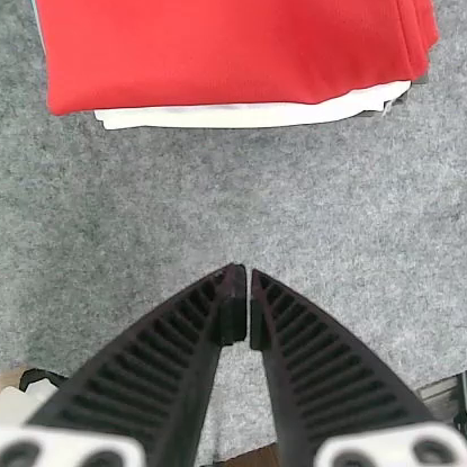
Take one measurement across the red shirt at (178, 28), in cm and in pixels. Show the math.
Real size: about 13.8 cm
Edge pixels: (38, 28), (437, 28)
Size in the image = 437 - 38 = 399 px
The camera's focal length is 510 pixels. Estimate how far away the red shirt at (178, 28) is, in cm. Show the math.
Depth = focal length * real size / size in the image = 510 * 13.8 / 399 = 17.6 cm
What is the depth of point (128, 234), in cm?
26.1
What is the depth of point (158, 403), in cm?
8.2
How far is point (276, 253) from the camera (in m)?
0.278
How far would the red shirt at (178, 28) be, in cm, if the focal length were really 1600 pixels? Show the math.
Depth = focal length * real size / size in the image = 1600 * 13.8 / 399 = 55.3 cm
